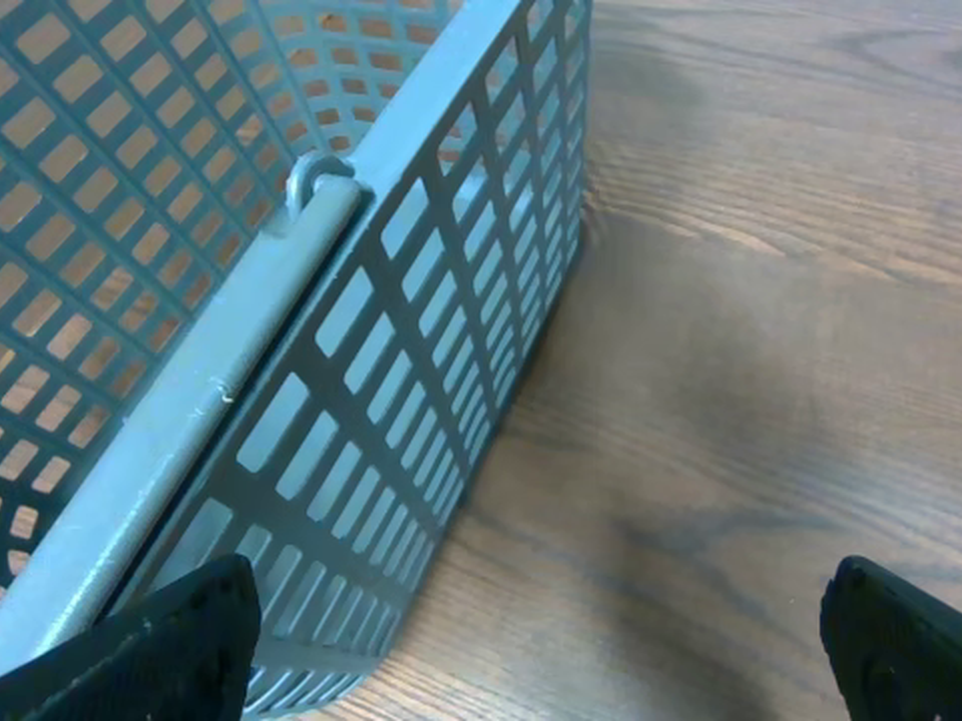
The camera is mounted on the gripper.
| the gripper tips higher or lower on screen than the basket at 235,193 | lower |
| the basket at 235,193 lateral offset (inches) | left by 8.1 |
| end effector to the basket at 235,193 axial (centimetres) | 37.9 |
